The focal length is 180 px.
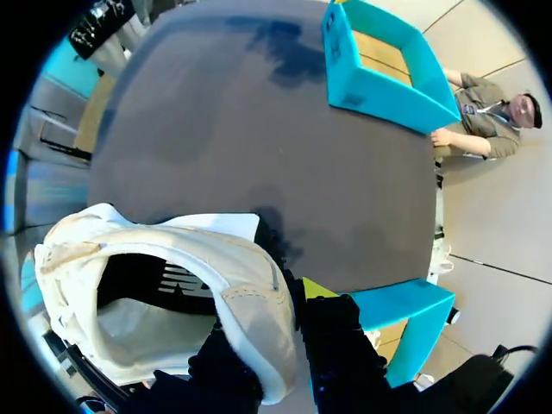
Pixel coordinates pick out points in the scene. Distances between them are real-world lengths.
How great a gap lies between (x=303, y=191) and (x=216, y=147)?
0.19 meters

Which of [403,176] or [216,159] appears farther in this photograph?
[403,176]

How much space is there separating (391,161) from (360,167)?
89 millimetres

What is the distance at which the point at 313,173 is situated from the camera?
1.107 ft

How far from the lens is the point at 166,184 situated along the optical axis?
0.30 m

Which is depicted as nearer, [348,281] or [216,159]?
[216,159]

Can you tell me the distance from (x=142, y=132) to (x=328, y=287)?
0.54 m

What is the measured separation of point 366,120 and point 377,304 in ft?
1.29

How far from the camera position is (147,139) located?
288 mm

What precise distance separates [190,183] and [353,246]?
1.144ft

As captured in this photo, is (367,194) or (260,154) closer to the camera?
(260,154)

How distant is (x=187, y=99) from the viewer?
0.29 metres

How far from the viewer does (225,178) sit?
1.041 ft

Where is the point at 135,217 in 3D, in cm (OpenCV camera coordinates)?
(-33.4, 1.2, 29.4)

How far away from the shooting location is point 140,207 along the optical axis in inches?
11.60

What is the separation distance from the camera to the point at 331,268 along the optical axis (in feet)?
1.15

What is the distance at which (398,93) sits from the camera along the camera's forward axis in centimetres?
23.3

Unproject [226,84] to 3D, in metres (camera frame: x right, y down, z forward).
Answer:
(-0.134, -0.277, 0.304)

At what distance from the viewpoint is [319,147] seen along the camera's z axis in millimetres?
336

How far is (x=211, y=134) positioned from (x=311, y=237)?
0.923 feet

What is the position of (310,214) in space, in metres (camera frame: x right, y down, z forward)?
(0.041, 0.004, 0.340)
